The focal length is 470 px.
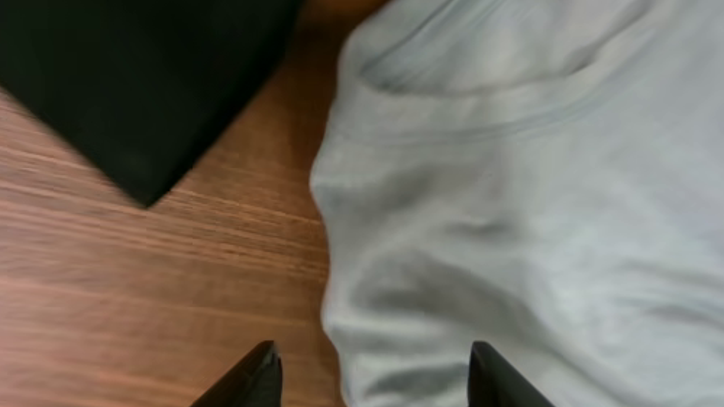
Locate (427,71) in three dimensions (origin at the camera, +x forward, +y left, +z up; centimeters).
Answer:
(14.8, -2.1, 4.2)

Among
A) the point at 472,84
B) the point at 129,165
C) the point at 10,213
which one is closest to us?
the point at 129,165

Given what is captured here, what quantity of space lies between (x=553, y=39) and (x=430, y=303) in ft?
0.337

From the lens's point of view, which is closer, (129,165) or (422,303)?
(129,165)

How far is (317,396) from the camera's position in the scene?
0.173 metres

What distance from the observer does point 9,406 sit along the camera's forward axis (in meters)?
0.144

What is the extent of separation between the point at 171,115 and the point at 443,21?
0.095 m

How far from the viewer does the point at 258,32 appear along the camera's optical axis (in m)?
0.074

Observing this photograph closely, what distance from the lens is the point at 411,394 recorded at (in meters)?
0.185

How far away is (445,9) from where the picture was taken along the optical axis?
14.4 cm

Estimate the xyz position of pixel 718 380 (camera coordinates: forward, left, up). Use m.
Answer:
(0.241, -0.189, -0.094)

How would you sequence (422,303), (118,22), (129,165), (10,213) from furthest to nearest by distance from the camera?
(422,303) → (10,213) → (129,165) → (118,22)

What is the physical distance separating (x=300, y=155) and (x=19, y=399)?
0.365 ft

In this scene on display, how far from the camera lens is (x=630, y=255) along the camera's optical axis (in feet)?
0.644

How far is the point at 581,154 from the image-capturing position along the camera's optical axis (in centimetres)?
17.3

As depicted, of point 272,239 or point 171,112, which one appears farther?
point 272,239

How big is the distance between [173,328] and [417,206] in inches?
3.47

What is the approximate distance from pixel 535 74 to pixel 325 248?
93 mm

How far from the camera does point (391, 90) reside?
0.146 meters

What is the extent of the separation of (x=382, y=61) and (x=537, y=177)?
73mm

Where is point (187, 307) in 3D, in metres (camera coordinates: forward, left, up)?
(0.149, 0.055, -0.033)

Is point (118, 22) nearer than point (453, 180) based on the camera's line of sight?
Yes

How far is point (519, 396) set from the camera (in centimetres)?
6.9
